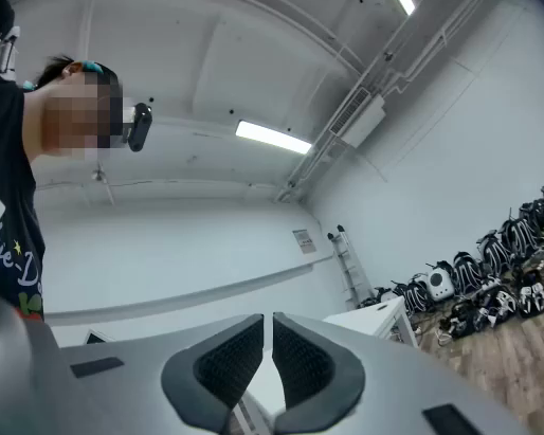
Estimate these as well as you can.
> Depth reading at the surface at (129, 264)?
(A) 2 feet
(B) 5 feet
B
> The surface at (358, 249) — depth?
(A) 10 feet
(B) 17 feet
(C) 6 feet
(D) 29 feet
A
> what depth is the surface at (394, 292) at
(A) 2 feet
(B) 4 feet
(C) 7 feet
C
